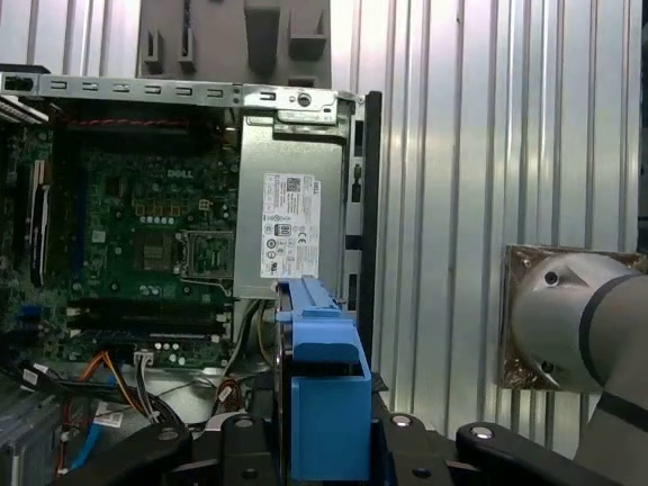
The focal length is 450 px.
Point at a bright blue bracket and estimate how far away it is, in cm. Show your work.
Location: (329, 404)
Opposite edges: (292, 383), (370, 375)
Size in the image = √((370 - 292)² + (383 - 375)²) = 78 px
Physical size ≈ 2.1 cm
Depth = focal length × physical size / size in the image = 450 × 2.1 / 78 = 12.1 cm
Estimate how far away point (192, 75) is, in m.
0.488
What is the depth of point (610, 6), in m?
0.521
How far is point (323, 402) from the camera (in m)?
0.114
